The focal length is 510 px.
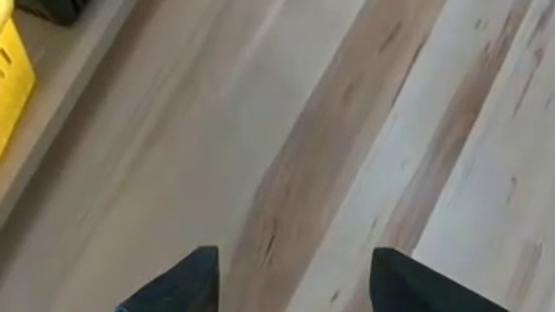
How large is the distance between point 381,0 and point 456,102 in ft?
0.256

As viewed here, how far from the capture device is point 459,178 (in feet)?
0.914

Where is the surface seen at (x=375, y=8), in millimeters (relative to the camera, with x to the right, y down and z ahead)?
(59, -89, 317)

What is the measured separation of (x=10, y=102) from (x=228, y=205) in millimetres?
119

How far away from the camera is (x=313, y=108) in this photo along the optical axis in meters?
0.296

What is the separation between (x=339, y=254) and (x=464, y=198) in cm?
7.3

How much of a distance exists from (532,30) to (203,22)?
0.640ft

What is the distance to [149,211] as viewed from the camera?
27.9 centimetres

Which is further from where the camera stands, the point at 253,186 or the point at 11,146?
the point at 253,186

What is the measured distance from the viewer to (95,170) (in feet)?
0.946

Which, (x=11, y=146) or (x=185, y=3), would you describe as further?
(x=185, y=3)

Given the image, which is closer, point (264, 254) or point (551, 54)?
point (264, 254)

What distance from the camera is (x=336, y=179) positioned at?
0.281 meters

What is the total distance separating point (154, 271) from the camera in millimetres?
267

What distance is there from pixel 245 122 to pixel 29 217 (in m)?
0.133

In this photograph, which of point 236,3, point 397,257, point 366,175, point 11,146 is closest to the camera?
point 397,257

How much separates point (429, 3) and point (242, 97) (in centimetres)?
12.7

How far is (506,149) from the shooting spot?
283 mm

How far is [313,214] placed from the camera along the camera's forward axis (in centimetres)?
27.5

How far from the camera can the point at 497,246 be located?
265 millimetres

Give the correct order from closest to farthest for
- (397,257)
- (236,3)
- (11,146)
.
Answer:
(397,257)
(11,146)
(236,3)

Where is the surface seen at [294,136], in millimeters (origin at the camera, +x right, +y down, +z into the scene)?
(9, -10, 291)

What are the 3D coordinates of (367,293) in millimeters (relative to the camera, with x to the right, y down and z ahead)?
(46, 70, 259)
